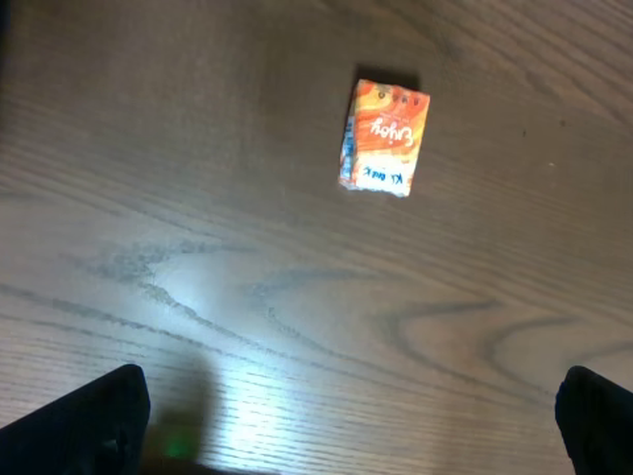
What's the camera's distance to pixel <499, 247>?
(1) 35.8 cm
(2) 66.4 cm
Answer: 1
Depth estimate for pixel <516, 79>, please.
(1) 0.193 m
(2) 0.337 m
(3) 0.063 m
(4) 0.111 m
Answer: 2
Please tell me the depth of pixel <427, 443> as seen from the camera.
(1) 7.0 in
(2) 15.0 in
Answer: 2
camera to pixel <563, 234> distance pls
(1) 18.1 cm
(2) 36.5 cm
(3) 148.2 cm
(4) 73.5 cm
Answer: 2
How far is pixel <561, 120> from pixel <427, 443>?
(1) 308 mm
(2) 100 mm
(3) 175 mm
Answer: 1
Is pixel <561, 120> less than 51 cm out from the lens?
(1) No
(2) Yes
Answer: 2
